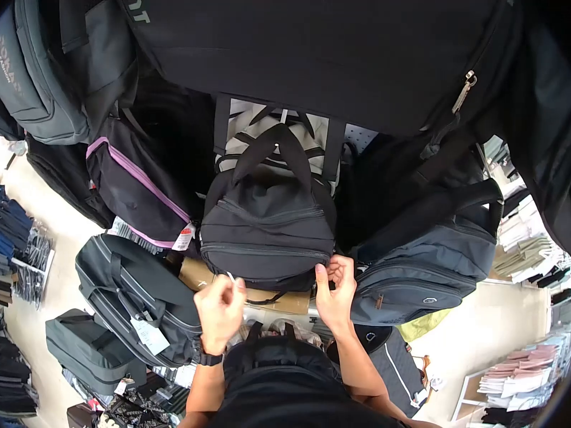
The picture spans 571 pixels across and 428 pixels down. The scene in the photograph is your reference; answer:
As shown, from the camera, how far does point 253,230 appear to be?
315mm

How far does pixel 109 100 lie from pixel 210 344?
38.7 cm

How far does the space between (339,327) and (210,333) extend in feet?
0.766

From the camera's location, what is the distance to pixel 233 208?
10.91 inches

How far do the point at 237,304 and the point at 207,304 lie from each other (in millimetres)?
46

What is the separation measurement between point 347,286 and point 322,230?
0.412 ft

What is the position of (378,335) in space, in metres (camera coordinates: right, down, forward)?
(0.349, 0.437, 0.660)

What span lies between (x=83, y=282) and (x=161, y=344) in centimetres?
33.1

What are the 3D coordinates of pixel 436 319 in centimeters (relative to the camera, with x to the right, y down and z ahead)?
(108.0, 72.7, 114.3)

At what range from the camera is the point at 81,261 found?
1.561 feet

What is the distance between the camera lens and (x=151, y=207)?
37.4 centimetres

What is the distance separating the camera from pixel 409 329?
3.953 ft

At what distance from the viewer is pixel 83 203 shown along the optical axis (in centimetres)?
45.2

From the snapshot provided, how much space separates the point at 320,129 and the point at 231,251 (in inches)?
9.57

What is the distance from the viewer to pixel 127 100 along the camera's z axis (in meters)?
0.182

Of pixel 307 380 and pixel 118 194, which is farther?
pixel 307 380

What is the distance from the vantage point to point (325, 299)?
371mm

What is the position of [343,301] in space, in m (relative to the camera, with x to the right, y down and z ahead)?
(0.107, 0.157, 0.364)

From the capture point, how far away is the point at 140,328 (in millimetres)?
449
